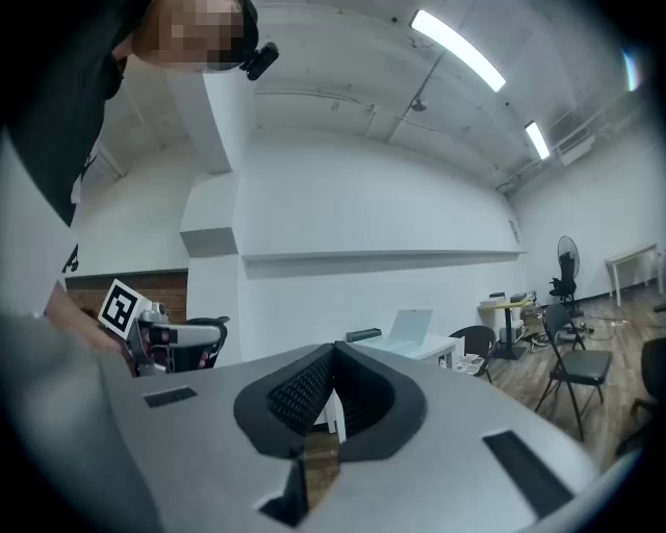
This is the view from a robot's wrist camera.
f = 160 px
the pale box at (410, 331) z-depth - 0.934m
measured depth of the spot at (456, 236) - 1.618m
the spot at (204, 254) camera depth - 0.939m
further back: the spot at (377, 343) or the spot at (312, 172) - the spot at (312, 172)
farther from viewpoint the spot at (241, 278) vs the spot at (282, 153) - the spot at (282, 153)
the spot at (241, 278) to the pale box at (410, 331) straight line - 1.221m
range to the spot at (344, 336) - 1.211m
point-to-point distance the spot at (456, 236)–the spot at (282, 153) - 2.164m
